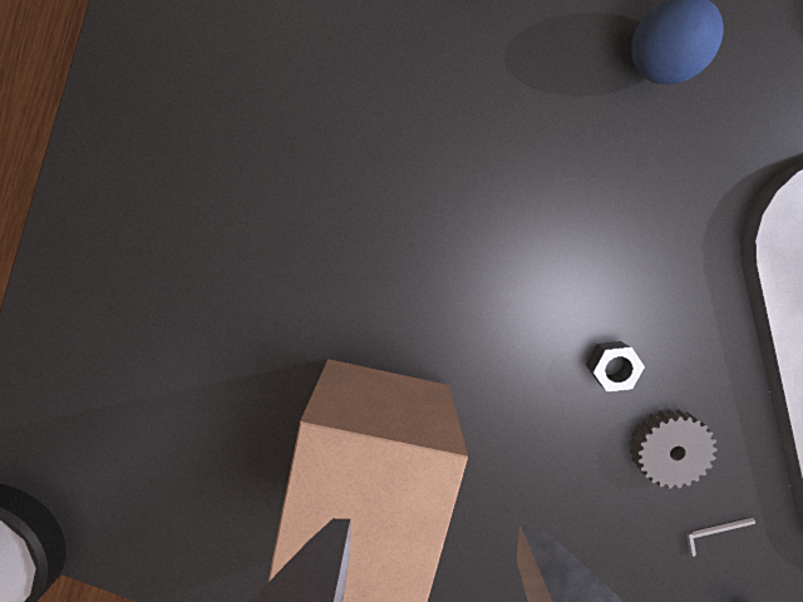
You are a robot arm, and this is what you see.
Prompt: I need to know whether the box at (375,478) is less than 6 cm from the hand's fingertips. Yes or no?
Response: No

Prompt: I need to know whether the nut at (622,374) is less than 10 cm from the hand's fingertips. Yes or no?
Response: No

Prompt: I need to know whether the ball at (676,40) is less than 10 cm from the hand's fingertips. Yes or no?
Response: No

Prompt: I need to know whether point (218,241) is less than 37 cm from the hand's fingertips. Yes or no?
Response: Yes

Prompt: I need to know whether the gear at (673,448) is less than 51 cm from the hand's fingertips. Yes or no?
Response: Yes

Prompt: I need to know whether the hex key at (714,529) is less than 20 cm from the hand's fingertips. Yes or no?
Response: No

